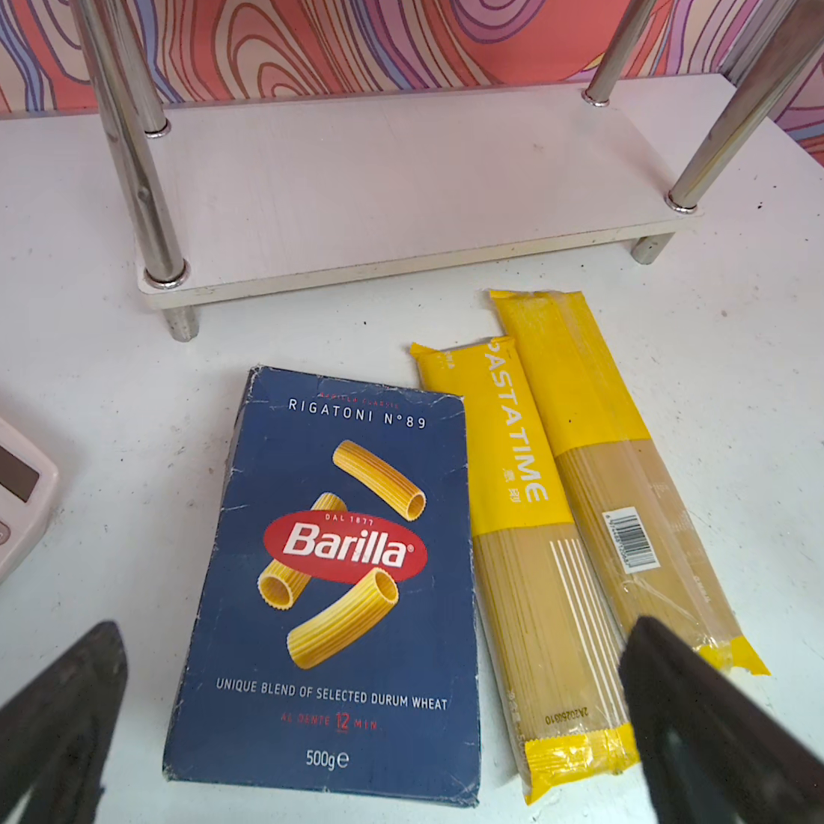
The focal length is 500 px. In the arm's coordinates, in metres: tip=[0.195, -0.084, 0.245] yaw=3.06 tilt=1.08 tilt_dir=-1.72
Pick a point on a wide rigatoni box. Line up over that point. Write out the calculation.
Wide rigatoni box: pixel (328, 694)
Spot straight below the gripper: (316, 710)
Offset right in the picture ≈ 0.005 m
Offset up in the picture ≈ 0.005 m
Picture right, in the arm's axes = (cos(yaw), sin(yaw)) = (cos(3.06), sin(3.06)) = (-0.997, 0.082)
Picture up, in the arm's axes = (-sin(yaw), cos(yaw)) = (-0.082, -0.997)
Move = offset right × picture right + offset up × picture up = 0.005 × (-0.997, 0.082) + 0.005 × (-0.082, -0.997) = (-0.005, -0.005) m
Target = tip + move = (0.195, -0.084) + (-0.005, -0.005) = (0.190, -0.089) m
Length of the move = √((-0.005)² + (-0.005)²) = 0.007 m
Already lined up (within 0.02 m)? 0.007 < 0.02, so yes
